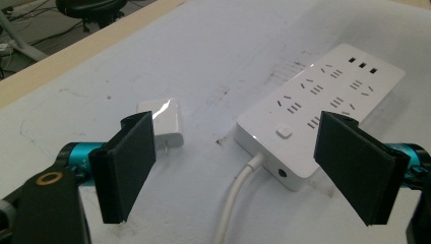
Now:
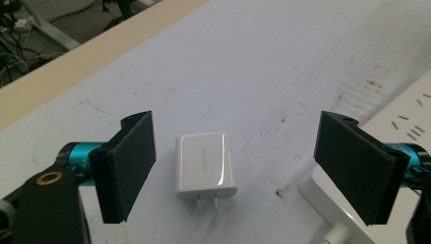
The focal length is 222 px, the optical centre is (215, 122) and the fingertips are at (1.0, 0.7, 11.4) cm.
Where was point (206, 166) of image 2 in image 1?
[158, 120]
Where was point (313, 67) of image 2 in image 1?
[253, 55]
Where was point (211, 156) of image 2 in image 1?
[162, 113]
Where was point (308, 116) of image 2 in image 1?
[245, 89]
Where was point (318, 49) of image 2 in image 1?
[258, 42]
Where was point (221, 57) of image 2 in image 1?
[178, 51]
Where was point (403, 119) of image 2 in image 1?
[309, 81]
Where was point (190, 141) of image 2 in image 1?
[145, 105]
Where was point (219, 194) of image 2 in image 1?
[169, 142]
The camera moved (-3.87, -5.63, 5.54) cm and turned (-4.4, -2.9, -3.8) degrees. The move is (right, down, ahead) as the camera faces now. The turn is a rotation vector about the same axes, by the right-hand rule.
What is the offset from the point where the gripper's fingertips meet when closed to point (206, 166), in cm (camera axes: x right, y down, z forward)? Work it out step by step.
In image 1: (158, 120)
Lens distortion: small
Corrected for the turn = (158, 120) rotated by (4.4, 2.9, 3.8) degrees = (170, 100)
Parallax in y = 100 - 166 = -66 px
Pixels from centre = 100 - 122 = -22 px
Depth = (focal length · move down - pixels from centre · move ahead) / parallax = (222 · (-5.63) - (-22) · 5.54) / (-66) = (-1249.86 - (-121.88)) / (-66) = -1127.98 / (-66) = 17.1 cm
Right of the camera = (x - centre x) · depth / focal length = (206 - 215) · 17.1 / 222 = -0.7 cm
Down from the camera = (y - centre y) · depth / focal length = (166 - 122) · 17.1 / 222 = 3.4 cm
Offset = (right, down, depth) - fingertips = (-0.7, 3.4, 17.1) - (1.0, 0.7, 11.4) = (-1.7, 2.7, 5.7) cm
Would closing now pinch that exact spot? no
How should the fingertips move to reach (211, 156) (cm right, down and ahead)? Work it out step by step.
In image 1: (162, 113)
Lens distortion: small
Corrected for the turn = (162, 113) rotated by (4.4, 2.9, 3.8) degrees = (175, 93)
Parallax in y = 93 - 156 = -63 px
Pixels from centre = 93 - 122 = -29 px
Depth = (focal length · move down - pixels from centre · move ahead) / parallax = (222 · (-5.63) - (-29) · 5.54) / (-63) = (-1249.86 - (-160.66)) / (-63) = -1089.2 / (-63) = 17.3 cm
Right of the camera = (x - centre x) · depth / focal length = (211 - 215) · 17.3 / 222 = -0.3 cm
Down from the camera = (y - centre y) · depth / focal length = (156 - 122) · 17.3 / 222 = 2.6 cm
Offset = (right, down, depth) - fingertips = (-0.3, 2.6, 17.3) - (1.0, 0.7, 11.4) = (-1.3, 1.9, 5.9) cm
Would closing now pinch that exact spot? no
